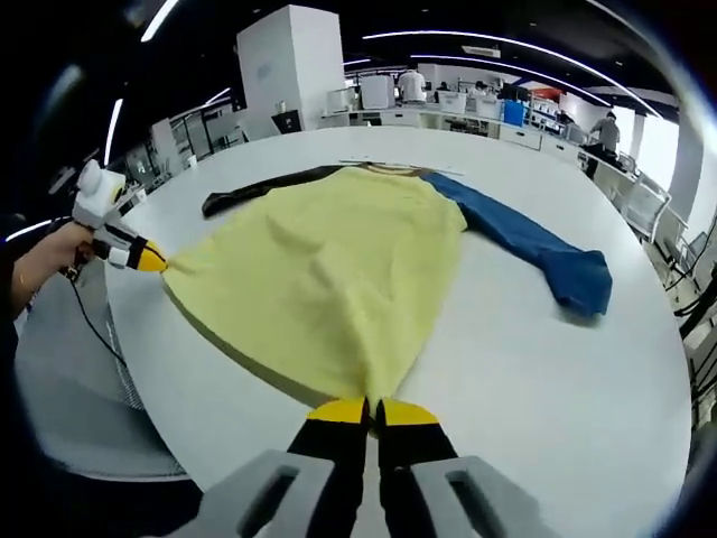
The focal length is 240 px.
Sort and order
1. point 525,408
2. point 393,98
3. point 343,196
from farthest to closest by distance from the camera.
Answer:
point 393,98 → point 343,196 → point 525,408

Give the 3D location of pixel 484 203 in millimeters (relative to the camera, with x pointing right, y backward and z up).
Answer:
(167, -297, 122)

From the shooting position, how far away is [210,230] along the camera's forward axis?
1.070 feet

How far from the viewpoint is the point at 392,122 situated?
185.9cm

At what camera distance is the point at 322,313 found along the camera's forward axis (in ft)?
0.560

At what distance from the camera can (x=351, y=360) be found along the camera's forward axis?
0.140m

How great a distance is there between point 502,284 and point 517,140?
7.057ft

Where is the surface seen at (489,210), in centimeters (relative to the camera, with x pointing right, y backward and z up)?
(16.4, -28.1, 10.6)

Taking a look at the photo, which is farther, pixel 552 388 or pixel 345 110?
pixel 345 110

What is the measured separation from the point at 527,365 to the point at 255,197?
476 mm

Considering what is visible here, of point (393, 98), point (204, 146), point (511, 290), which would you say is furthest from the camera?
point (204, 146)

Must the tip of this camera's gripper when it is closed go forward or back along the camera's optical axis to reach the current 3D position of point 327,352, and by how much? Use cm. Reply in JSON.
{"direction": "forward", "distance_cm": 2.2}

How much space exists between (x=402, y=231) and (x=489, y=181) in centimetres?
27.2

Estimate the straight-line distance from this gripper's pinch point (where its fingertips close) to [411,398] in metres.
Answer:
0.021

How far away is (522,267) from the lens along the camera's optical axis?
20.8 cm

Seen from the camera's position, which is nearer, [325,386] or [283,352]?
[325,386]

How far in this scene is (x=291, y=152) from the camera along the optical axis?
65.0 cm

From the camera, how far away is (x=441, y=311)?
17.9 centimetres

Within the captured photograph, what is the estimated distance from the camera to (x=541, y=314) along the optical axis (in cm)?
16.6

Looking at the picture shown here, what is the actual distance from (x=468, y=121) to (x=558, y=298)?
14.223 ft

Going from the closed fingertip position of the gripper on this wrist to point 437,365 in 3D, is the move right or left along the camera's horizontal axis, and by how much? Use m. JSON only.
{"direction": "right", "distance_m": 0.035}

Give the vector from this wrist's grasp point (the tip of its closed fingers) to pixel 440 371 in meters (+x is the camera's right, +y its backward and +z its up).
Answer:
(0.036, -0.017, -0.001)

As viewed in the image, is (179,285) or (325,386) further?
(179,285)

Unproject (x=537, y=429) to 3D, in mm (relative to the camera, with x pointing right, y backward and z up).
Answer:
(109, -103, -93)

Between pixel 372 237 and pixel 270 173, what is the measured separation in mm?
433

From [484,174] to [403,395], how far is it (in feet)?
1.493

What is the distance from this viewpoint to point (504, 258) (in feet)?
0.717
